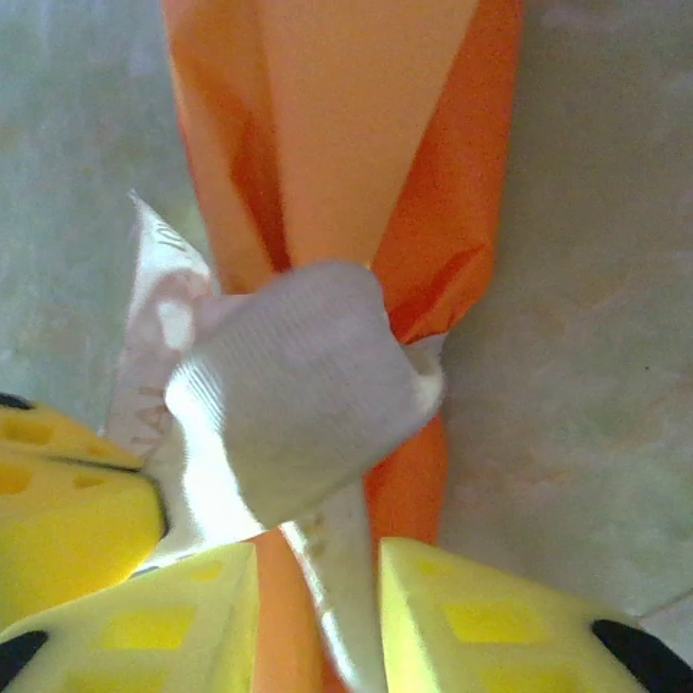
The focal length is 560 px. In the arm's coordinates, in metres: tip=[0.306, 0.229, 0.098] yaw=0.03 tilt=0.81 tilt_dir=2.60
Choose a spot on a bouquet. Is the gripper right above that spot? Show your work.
Bouquet: at (332, 159)
Spot straight below the gripper: (514, 467)
Error right in the image ≈ -0.013 m
Error up in the image ≈ 0.074 m
Image right, in the arm's axes = (cos(yaw), sin(yaw)) = (cos(0.03), sin(0.03)) = (1.000, 0.030)
Image up, in the arm's axes = (-sin(yaw), cos(yaw)) = (-0.030, 1.000)
Move = error right × image right + error up × image up = -0.013 × (1.000, 0.030) + 0.074 × (-0.030, 1.000) = (-0.015, 0.074) m
Goal = tip + move = (0.306, 0.229) + (-0.015, 0.074) = (0.291, 0.303) m
Distance to move = √((-0.015)² + 0.074²) = 0.076 m
Lined up (within 0.02 m)? 0.076 ≥ 0.02, so no
